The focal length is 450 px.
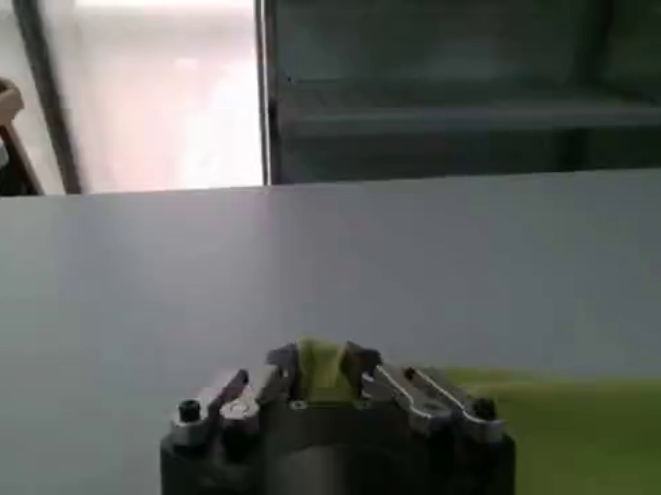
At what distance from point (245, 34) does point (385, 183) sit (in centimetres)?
114.6

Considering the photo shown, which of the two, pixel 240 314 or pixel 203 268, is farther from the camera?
pixel 203 268

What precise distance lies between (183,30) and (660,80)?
1.273 m

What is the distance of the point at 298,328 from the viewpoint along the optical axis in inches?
9.22

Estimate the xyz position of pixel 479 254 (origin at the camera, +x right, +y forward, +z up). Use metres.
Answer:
(0.098, 0.302, -0.005)

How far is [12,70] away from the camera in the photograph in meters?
1.321

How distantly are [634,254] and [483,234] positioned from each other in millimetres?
94

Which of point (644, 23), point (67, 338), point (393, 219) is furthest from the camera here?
point (644, 23)

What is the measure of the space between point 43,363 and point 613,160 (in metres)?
1.546

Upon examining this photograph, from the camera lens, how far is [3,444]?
0.167 metres

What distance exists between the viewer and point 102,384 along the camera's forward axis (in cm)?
19.6

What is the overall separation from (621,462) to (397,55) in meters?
1.243

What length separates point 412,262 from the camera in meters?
0.292

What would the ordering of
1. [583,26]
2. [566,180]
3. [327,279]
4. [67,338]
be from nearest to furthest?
[67,338]
[327,279]
[566,180]
[583,26]

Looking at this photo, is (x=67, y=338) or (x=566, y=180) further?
(x=566, y=180)

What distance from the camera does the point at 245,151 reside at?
5.004ft

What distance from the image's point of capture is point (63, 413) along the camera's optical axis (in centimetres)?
18.1

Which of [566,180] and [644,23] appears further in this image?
[644,23]

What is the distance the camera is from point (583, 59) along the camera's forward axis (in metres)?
1.316

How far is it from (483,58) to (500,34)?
71 millimetres

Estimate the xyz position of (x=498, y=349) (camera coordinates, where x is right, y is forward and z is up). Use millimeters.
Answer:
(83, 226, -50)

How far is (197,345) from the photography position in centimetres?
22.0

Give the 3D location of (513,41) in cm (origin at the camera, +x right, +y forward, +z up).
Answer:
(51.2, 129.3, 58.1)
